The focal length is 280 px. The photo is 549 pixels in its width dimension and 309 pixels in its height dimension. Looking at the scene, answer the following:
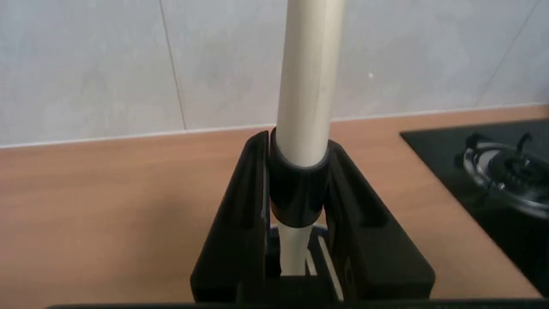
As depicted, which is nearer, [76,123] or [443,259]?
[443,259]

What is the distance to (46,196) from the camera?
47.6cm

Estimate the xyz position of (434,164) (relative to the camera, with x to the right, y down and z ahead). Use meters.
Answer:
(0.366, 0.017, 0.639)

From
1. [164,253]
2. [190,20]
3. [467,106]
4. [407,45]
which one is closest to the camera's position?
[164,253]

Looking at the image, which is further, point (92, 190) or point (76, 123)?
point (76, 123)

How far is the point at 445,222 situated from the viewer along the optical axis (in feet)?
1.697

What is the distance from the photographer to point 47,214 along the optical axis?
449mm

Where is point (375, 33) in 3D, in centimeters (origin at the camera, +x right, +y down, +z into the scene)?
(22.5, -28.0, 62.8)

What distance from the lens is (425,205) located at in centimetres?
54.7

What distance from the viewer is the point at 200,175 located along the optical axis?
54.9 cm

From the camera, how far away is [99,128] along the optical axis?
2.092 feet

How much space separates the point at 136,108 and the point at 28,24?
226 mm

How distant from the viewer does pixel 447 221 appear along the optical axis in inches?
20.44

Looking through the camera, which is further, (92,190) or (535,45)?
(535,45)

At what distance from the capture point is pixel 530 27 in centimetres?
71.4

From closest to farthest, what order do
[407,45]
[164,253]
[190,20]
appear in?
[164,253] → [190,20] → [407,45]

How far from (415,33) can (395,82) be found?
0.421 feet

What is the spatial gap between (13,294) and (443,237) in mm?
657

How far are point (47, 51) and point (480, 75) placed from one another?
3.499 feet

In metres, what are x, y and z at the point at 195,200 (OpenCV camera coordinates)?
(-0.145, 0.078, 0.500)

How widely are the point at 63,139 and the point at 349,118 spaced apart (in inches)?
28.27

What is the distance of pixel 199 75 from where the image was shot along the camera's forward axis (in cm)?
60.7

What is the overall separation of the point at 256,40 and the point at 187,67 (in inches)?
6.12
